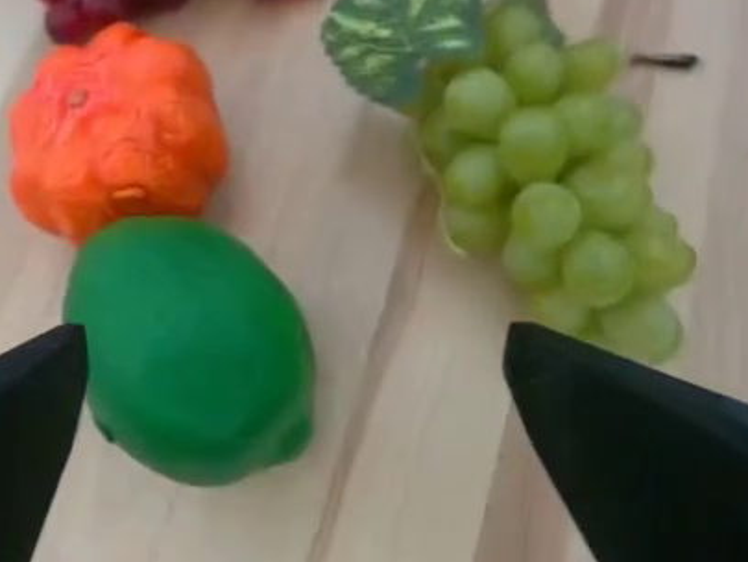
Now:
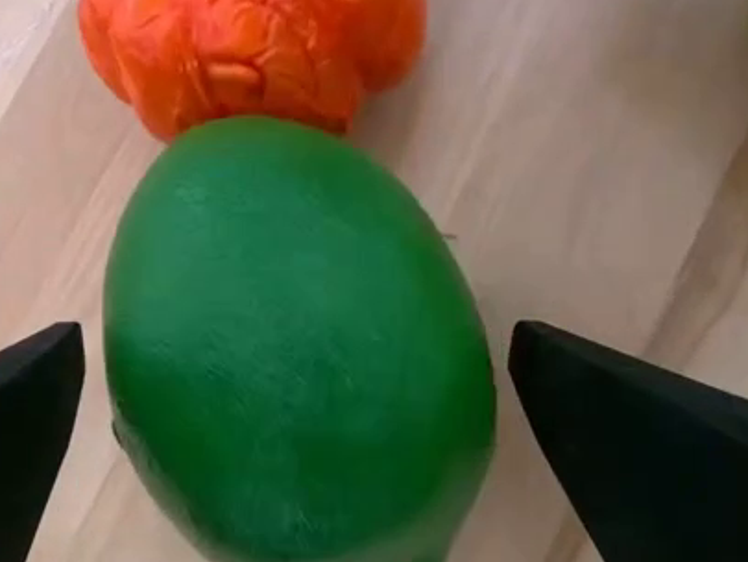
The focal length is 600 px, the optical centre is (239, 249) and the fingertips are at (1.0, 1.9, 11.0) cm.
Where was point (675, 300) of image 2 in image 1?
[386, 307]
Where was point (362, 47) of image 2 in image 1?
[200, 164]
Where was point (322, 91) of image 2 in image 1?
[183, 193]
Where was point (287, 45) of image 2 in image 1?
[157, 171]
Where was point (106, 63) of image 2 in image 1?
[35, 207]
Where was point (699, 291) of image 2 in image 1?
[396, 301]
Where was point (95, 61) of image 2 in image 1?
[23, 207]
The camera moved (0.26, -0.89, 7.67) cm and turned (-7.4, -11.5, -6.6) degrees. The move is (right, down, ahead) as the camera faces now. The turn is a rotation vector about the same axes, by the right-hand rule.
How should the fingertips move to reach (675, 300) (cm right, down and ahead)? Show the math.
In image 1: (386, 307)
Lens distortion: small
Without the rotation = (386, 307) rotated by (7.4, 11.5, 6.6) degrees = (517, 255)
Disparity in x = 517 - 675 = -158 px
Pixels from centre = 517 - 239 = 278 px
Depth = (focal length * move right - pixels from centre * move ahead) / disparity = (600 * 0.26 - 278 * 7.67) / (-158) = (156 - 2132.26) / (-158) = -1976.26 / (-158) = 12.5 cm
Right of the camera = (x - centre x) * depth / focal length = (675 - 239) * 12.5 / 600 = 9.1 cm
Down from the camera = (y - centre y) * depth / focal length = (300 - 249) * 12.5 / 600 = 1.1 cm
From the fingertips = (right, down, depth) - fingertips = (9.1, 1.1, 12.5) - (1.0, 1.9, 11.0) = (8.1, -0.8, 1.5) cm
If I closed now, would that point be between the fingertips? no
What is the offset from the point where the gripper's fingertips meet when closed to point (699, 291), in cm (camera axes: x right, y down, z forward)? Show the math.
In image 1: (396, 301)
Lens distortion: small
Without the rotation = (396, 301) rotated by (7.4, 11.5, 6.6) degrees = (529, 251)
Disparity in x = 529 - 699 = -170 px
Pixels from centre = 529 - 239 = 290 px
Depth = (focal length * move right - pixels from centre * move ahead) / disparity = (600 * 0.26 - 290 * 7.67) / (-170) = (156 - 2224.3) / (-170) = -2068.3 / (-170) = 12.2 cm
Right of the camera = (x - centre x) * depth / focal length = (699 - 239) * 12.2 / 600 = 9.4 cm
Down from the camera = (y - centre y) * depth / focal length = (291 - 249) * 12.2 / 600 = 0.9 cm
From the fingertips = (right, down, depth) - fingertips = (9.4, 0.9, 12.2) - (1.0, 1.9, 11.0) = (8.4, -1.0, 1.2) cm
If I closed now, would that point be between the fingertips? no
